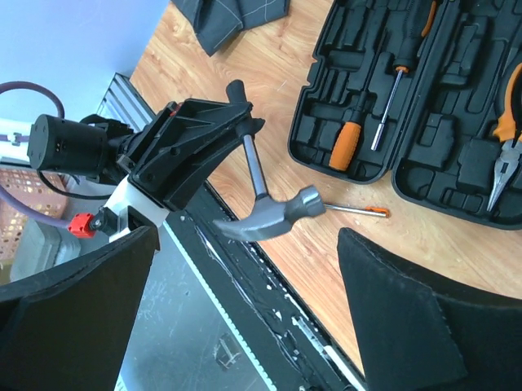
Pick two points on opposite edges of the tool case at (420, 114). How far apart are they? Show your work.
Real span ≈ 23.6 cm
Opposite edges: (295, 114), (500, 114)
Apparent span = 500 − 295 = 205 px
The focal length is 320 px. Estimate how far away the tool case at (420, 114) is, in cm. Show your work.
Depth = focal length × real span ÷ apparent span = 320 × 23.6 ÷ 205 = 36.8 cm
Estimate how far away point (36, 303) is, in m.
0.070
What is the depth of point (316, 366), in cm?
44.1
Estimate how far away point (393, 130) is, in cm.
38.5
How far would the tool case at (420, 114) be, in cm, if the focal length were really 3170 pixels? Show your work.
Depth = focal length × real span ÷ apparent span = 3170 × 23.6 ÷ 205 = 364.9 cm
